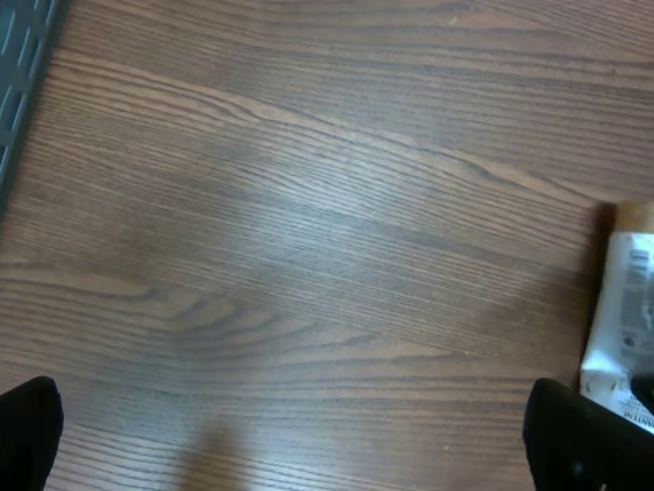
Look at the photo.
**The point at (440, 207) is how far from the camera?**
0.372 m.

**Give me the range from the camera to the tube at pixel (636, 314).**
0.368 m.

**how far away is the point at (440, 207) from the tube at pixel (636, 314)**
0.172 m.

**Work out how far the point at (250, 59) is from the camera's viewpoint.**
0.339 m.

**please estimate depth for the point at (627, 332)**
0.370 m.

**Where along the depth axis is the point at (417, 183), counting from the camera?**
0.368 m.

